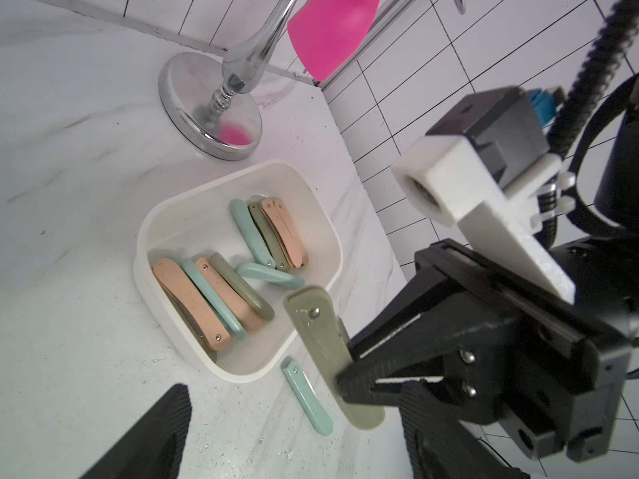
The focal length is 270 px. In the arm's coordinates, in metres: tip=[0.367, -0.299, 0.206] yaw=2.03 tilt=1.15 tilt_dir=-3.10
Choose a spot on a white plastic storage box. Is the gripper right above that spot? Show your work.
White plastic storage box: at (187, 228)
Going straight down, the gripper lands at: (131, 399)
Gap right in the image ≈ 0.016 m
Gap up in the image ≈ 0.155 m
Image right, in the arm's axes = (cos(yaw), sin(yaw)) = (cos(2.03), sin(2.03)) = (-0.443, 0.896)
Image up, in the arm's axes = (-sin(yaw), cos(yaw)) = (-0.896, -0.443)
Move = gap right · image right + gap up · image up = 0.016 · (-0.443, 0.896) + 0.155 · (-0.896, -0.443) = (-0.146, -0.054) m
Goal = tip + move = (0.367, -0.299) + (-0.146, -0.054) = (0.221, -0.353) m
Length of the move = √((-0.146)² + (-0.054)²) = 0.156 m
Lined up (within 0.02 m)? 0.156 ≥ 0.02, so no
